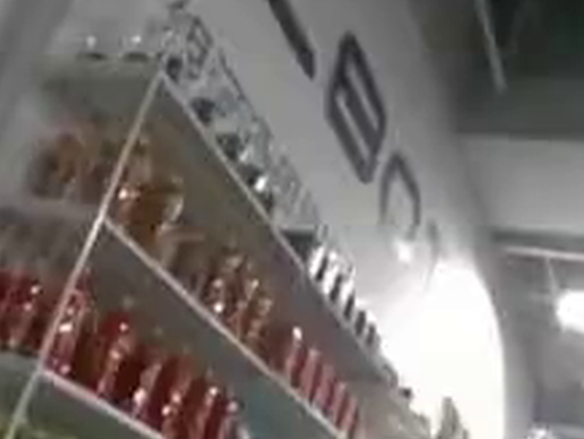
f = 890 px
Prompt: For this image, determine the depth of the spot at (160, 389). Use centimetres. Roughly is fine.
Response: 216 centimetres

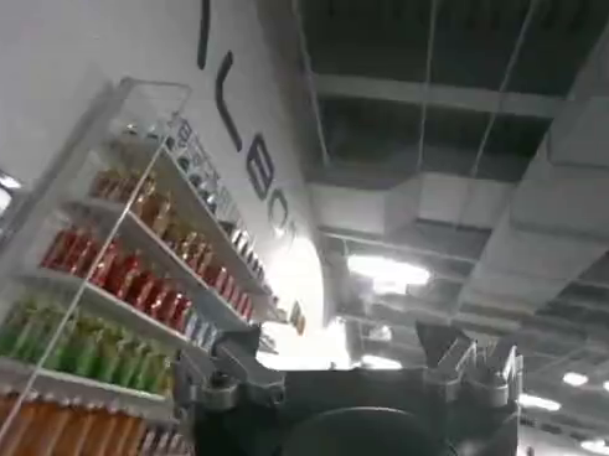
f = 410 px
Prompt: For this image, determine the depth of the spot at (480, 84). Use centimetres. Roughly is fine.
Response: 354 centimetres

